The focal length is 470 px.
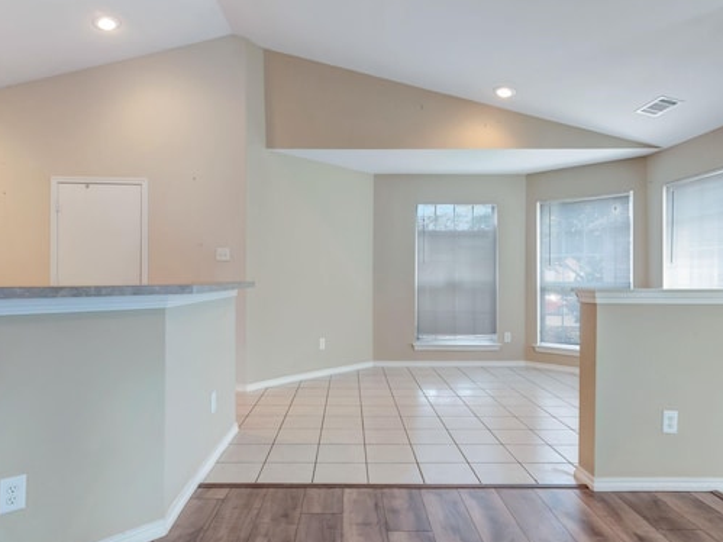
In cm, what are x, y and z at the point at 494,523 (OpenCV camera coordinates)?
(59, 112, 207)

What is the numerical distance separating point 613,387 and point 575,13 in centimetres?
227

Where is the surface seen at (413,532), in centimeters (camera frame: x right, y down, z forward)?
(22, 112, 199)

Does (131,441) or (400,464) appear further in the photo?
(400,464)

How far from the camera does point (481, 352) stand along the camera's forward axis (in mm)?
5612

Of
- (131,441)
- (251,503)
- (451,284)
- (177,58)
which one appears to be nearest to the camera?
(131,441)

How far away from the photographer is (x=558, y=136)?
4.52 meters

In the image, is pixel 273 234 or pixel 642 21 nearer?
pixel 642 21

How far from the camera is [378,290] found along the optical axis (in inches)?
220

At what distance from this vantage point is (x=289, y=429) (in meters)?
3.31

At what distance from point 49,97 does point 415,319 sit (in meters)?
4.26

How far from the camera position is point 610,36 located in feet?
10.3

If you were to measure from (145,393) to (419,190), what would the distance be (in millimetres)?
4267

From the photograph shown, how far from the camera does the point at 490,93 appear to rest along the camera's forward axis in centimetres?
428

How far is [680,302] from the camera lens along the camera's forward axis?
2413mm

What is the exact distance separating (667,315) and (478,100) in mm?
2782

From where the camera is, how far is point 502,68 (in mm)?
3841

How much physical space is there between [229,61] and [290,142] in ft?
2.88

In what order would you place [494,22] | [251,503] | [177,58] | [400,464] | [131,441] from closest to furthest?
[131,441], [251,503], [400,464], [494,22], [177,58]

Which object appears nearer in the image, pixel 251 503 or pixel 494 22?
pixel 251 503

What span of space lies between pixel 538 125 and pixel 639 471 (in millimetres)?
3220

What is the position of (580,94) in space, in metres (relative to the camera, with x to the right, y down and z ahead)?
(1.79, -1.44, 3.93)

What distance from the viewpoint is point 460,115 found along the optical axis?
4508mm
